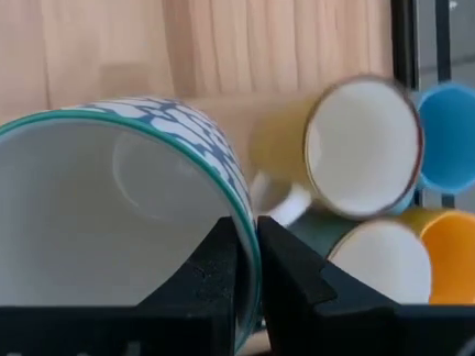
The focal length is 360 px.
Looking through the camera, the yellow mug near (x=335, y=143) is about 23.0 cm away.
Taking its longest dimension, the yellow mug near (x=335, y=143) measures about 14.4 cm.
For the yellow mug near (x=335, y=143), the width is 8.4 cm.
